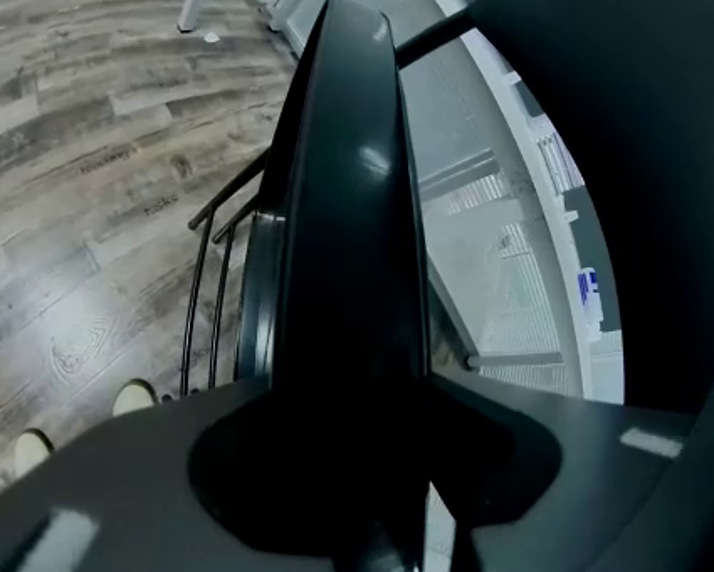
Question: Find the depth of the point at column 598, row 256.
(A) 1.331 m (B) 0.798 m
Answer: B

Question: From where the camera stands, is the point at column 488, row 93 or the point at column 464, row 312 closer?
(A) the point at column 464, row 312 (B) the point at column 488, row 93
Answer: B

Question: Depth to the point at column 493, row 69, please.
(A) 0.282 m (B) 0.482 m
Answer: A

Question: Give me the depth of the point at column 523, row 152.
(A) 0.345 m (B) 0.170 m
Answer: A

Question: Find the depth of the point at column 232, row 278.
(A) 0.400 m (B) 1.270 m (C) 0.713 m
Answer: C

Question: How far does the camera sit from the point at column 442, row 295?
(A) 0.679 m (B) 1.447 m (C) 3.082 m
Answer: B

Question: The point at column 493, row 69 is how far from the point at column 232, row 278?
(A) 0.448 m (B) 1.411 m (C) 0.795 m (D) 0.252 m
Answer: C

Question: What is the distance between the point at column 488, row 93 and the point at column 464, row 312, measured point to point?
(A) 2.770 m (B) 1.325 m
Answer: B

